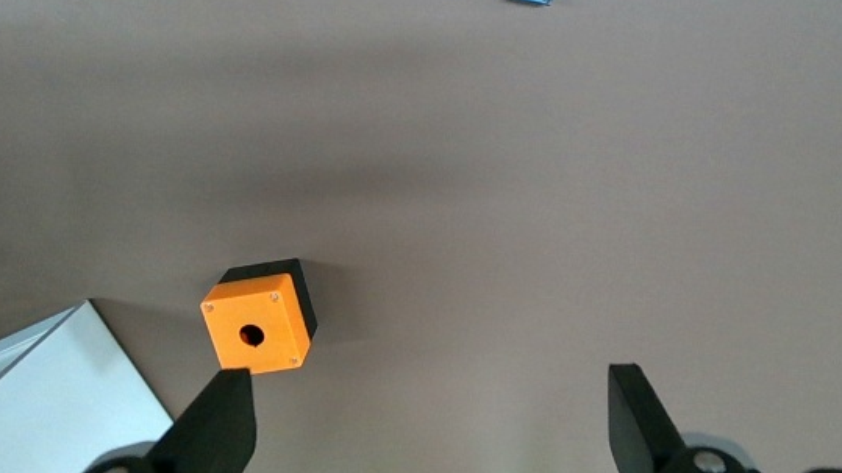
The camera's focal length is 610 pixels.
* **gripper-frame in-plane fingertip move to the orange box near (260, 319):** left by 16.6 centimeters / down by 12.0 centimeters
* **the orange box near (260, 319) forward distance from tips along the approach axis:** 34.2 centimeters
